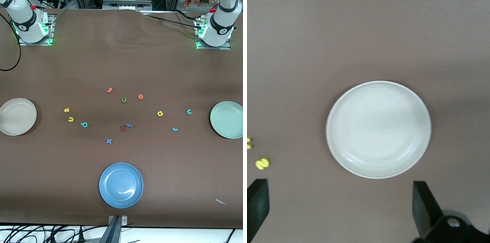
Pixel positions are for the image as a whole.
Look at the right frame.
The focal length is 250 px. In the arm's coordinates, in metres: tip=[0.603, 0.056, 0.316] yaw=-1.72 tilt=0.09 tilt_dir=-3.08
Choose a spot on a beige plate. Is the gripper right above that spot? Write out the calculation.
Beige plate: pixel (379, 129)
Spot straight below the gripper: (348, 96)
Offset right in the picture: about 0.058 m
Offset up in the picture: about -0.070 m
Picture right, in the arm's axes = (cos(yaw), sin(yaw)) = (cos(-1.72), sin(-1.72)) = (-0.149, -0.989)
Picture up, in the arm's axes = (-sin(yaw), cos(yaw)) = (0.989, -0.149)
Move = offset right * picture right + offset up * picture up = 0.058 * (-0.149, -0.989) + (-0.070) * (0.989, -0.149) = (-0.078, -0.047) m
New position = tip + move = (0.603, 0.056) + (-0.078, -0.047) = (0.525, 0.009) m
Length of the move = sqrt((-0.078)^2 + (-0.047)^2) = 0.091 m
Lined up (within 0.02 m)? 0.091 >= 0.02, so no
